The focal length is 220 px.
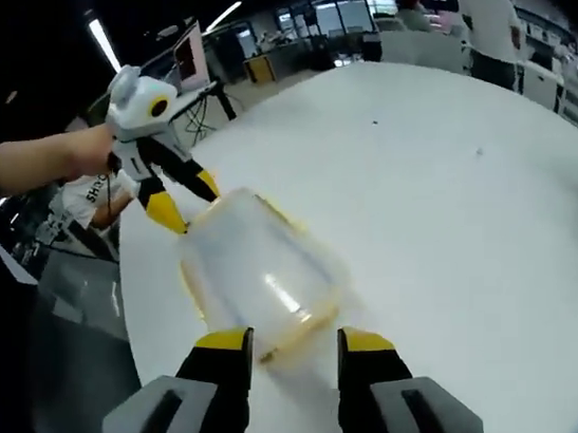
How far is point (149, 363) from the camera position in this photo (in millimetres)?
211

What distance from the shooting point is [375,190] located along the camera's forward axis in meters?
0.279

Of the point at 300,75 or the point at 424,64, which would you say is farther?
the point at 300,75

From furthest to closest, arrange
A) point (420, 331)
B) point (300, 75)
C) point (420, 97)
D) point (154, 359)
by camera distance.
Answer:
1. point (300, 75)
2. point (420, 97)
3. point (154, 359)
4. point (420, 331)

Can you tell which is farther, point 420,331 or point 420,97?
point 420,97

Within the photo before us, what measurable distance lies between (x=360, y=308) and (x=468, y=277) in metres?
0.116

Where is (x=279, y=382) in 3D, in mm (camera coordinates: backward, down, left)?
(-163, 150, 9)

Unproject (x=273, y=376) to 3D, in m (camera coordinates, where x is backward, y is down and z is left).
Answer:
(-0.168, 0.147, 0.015)

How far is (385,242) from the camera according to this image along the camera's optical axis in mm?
224

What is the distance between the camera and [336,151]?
367mm

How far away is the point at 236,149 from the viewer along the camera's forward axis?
1.696 ft

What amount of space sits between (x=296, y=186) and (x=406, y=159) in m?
0.175

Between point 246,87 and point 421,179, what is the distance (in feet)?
18.663

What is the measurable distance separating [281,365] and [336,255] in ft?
0.422

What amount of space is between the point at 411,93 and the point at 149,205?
622mm

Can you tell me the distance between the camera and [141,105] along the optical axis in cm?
17.5

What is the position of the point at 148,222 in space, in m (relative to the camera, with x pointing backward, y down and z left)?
(-0.451, 0.008, 0.328)

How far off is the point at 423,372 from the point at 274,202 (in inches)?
11.20

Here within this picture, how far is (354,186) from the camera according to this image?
297mm

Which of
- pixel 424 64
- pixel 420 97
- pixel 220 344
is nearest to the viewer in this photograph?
pixel 220 344

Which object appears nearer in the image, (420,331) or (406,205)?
(420,331)

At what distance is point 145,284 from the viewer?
315mm

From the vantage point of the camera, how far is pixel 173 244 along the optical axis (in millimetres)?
354
